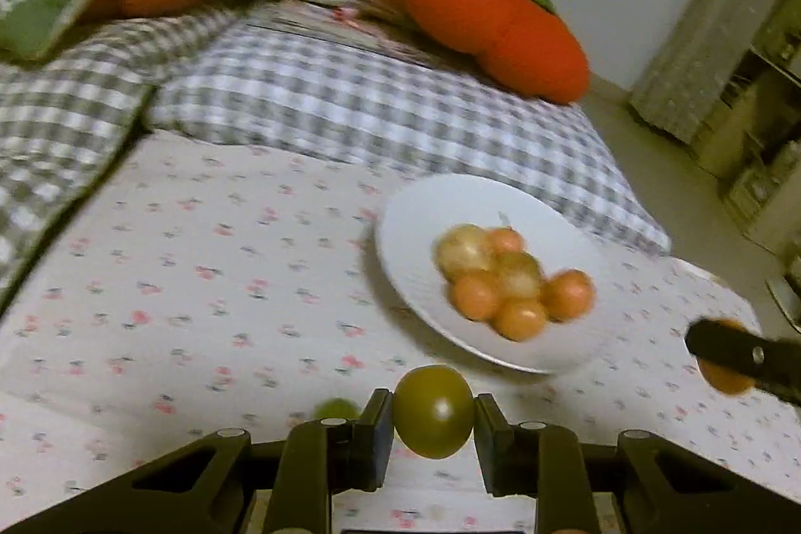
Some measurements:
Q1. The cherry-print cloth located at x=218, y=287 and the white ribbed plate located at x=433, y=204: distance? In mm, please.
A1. 190

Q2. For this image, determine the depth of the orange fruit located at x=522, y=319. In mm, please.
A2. 330

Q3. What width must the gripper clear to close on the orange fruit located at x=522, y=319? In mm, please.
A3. 39

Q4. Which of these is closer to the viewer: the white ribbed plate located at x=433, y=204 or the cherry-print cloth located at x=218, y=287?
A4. cherry-print cloth

